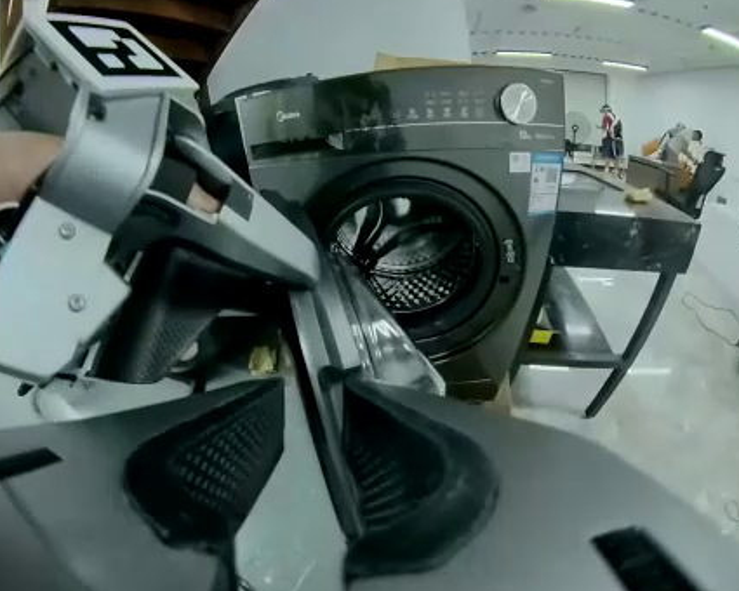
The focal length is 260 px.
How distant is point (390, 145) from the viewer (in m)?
0.38

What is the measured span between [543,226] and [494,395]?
51.4cm

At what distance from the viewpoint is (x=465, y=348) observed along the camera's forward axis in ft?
2.07

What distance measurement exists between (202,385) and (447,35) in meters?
2.16

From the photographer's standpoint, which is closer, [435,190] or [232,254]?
[232,254]

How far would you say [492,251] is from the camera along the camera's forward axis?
491mm

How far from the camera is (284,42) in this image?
1.10 metres

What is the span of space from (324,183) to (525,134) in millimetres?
352

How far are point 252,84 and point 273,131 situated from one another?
152.3 cm

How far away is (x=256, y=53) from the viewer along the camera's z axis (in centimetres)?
113.6

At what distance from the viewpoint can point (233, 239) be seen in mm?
98

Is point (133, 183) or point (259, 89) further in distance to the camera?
point (259, 89)

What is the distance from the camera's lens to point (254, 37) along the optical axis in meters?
1.06

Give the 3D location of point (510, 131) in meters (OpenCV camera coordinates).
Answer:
(0.237, -0.249, 0.356)

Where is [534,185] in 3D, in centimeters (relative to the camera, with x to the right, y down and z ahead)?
(29.0, -17.6, 40.1)

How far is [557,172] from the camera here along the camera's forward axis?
0.39 meters

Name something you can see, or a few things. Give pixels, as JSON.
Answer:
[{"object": "drum", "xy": [414, 254]}]

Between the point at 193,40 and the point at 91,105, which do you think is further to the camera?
the point at 193,40
